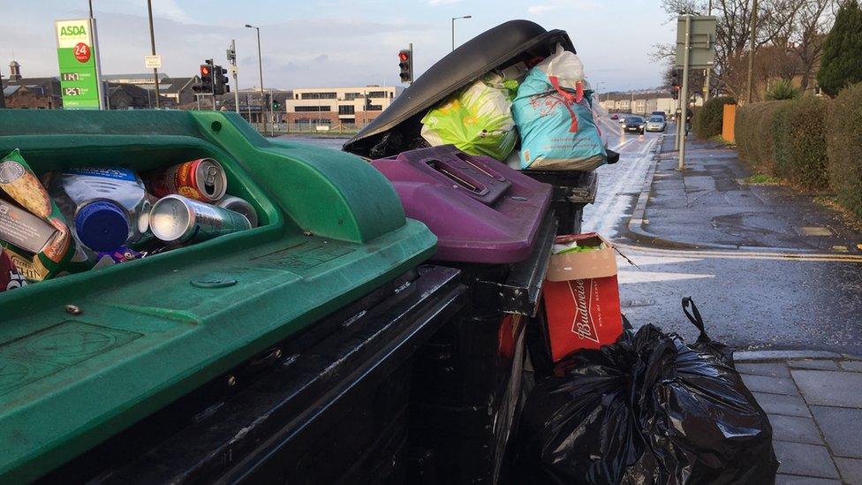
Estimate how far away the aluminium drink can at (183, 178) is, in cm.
154.1
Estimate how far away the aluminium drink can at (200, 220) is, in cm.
136.8
